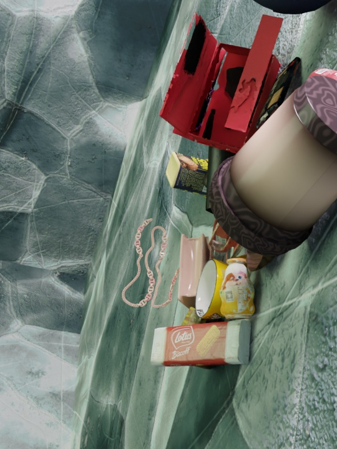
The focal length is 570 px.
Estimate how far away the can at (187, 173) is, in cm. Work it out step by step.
Edge pixels: (166, 169), (207, 178)
Actual size ≈ 10.9 cm
Apparent size = sqrt((207 - 166)^2 + (178 - 169)^2) = 42 px
Depth = focal length * actual size / apparent size = 570 * 10.9 / 42 = 147.9 cm
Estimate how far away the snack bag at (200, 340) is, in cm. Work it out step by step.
Edge pixels: (152, 346), (250, 341)
Actual size ≈ 18.4 cm
Apparent size = sqrt((250 - 152)^2 + (346 - 341)^2) = 98 px
Depth = focal length * actual size / apparent size = 570 * 18.4 / 98 = 107.0 cm
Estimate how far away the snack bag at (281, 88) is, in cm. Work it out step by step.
Edge pixels: (300, 58), (257, 128)
Actual size ≈ 15.5 cm
Apparent size = sqrt((300 - 257)^2 + (128 - 58)^2) = 82 px
Depth = focal length * actual size / apparent size = 570 * 15.5 / 82 = 107.7 cm
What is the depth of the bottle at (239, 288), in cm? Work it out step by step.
Edge pixels: (235, 257), (238, 318)
Actual size ≈ 11.0 cm
Apparent size = sqrt((238 - 235)^2 + (318 - 257)^2) = 61 px
Depth = focal length * actual size / apparent size = 570 * 11.0 / 61 = 102.8 cm
